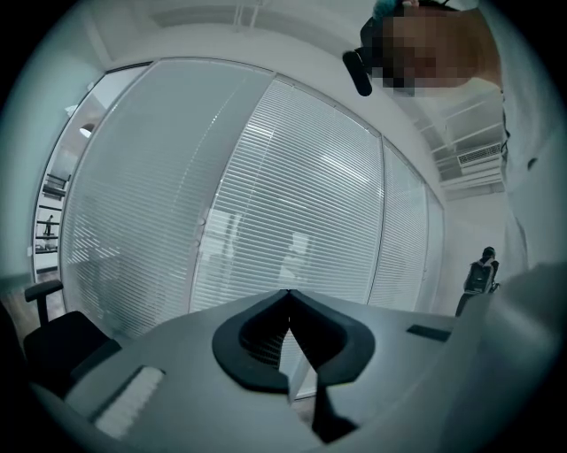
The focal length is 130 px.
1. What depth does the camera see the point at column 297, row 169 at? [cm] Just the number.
69.9
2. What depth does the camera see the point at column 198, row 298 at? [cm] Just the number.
49.9
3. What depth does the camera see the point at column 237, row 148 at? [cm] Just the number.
60.7
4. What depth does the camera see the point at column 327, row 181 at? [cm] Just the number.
75.2
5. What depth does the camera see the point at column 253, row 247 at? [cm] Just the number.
59.8
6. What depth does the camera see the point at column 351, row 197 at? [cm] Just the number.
80.0
